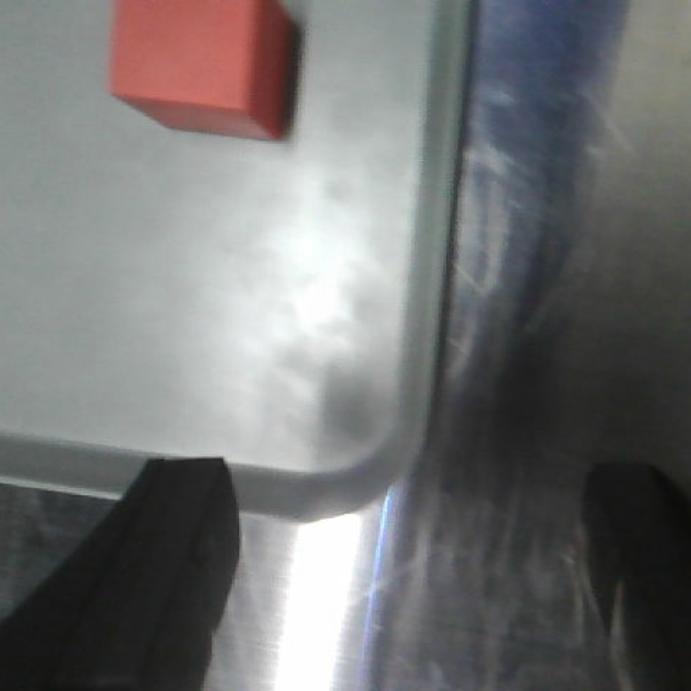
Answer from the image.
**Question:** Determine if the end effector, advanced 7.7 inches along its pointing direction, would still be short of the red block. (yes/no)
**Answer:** No

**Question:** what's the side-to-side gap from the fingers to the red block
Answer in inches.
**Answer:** My estimate is 1.8 inches left.

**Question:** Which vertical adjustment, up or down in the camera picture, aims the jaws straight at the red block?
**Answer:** Head up to aim at the red block.

